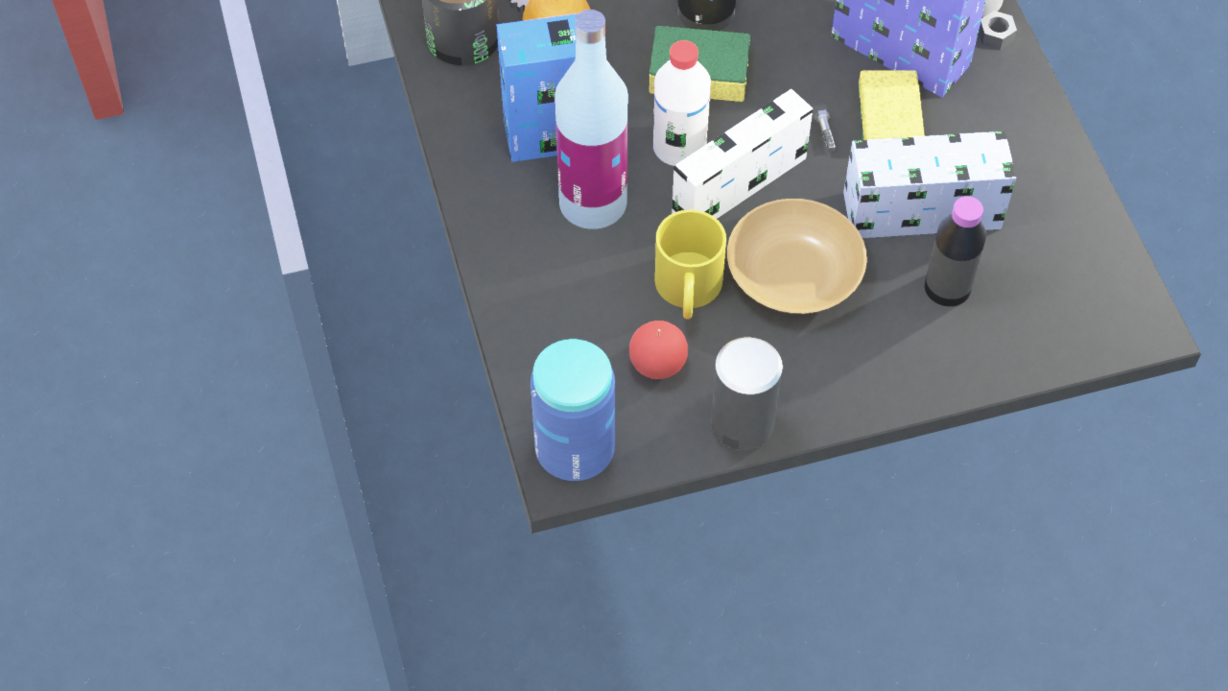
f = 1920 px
(1) Depth of the bottle @ (591, 131) from the viewer? Answer in a sentence.
Solution: The depth at the bottle @ (591, 131) is 1.99 m.
(2) Depth of the point at (1192, 27) from the viewer? Answer in a sentence.
Solution: The depth at the point at (1192, 27) is 3.36 m.
(3) Depth of the box @ (743, 157) from the viewer? Answer in a sentence.
Solution: The depth at the box @ (743, 157) is 2.09 m.
(4) Depth of the mug @ (690, 259) from the viewer? Answer in a sentence.
Solution: The depth at the mug @ (690, 259) is 2.11 m.
